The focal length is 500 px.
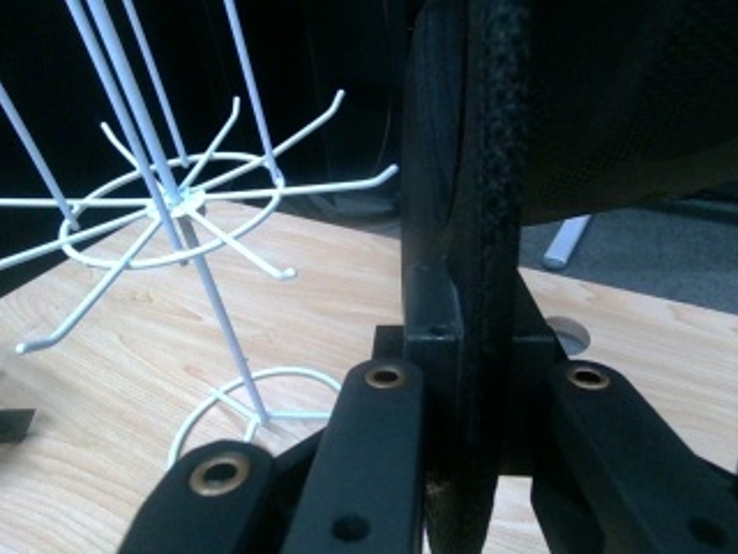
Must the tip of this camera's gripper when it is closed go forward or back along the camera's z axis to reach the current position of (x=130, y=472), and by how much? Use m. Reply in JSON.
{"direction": "forward", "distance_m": 0.257}

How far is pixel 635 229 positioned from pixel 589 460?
179.6 cm

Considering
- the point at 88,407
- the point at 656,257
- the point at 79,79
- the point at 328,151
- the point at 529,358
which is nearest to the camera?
the point at 529,358

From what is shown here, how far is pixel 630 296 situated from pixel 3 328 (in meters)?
0.614

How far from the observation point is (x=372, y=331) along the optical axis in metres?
0.457

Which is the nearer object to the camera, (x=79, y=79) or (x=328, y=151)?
(x=79, y=79)

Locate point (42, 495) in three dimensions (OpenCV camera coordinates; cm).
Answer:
(-22.4, 15.1, 36.2)

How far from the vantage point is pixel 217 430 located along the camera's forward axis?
38.7 cm

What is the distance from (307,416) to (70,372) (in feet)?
0.771

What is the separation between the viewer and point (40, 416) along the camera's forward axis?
1.387 ft

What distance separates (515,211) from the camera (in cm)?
5.7

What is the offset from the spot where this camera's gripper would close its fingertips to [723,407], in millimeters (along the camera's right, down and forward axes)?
(243, 90, 236)

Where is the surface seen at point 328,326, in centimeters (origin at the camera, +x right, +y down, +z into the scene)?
(-3.6, 4.6, 47.1)

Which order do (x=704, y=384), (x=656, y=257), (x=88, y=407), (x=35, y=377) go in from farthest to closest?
(x=656, y=257) > (x=35, y=377) > (x=88, y=407) > (x=704, y=384)

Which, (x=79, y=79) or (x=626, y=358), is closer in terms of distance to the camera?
(x=626, y=358)

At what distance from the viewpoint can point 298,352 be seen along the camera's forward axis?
1.469 ft

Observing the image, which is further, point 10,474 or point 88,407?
point 88,407

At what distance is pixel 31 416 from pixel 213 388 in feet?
0.441

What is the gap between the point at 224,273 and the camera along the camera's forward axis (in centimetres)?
56.1

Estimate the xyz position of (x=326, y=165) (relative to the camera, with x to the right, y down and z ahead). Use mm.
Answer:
(-147, -397, 1793)

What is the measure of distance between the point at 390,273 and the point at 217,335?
180 millimetres

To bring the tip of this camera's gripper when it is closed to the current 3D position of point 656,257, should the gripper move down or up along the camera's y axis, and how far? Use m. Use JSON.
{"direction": "up", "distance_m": 0.068}

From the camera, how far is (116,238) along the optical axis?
650 mm

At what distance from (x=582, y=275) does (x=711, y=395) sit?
1.173 meters

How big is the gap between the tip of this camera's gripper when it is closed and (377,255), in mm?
450

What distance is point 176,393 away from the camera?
0.425 metres

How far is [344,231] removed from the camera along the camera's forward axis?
0.606 metres
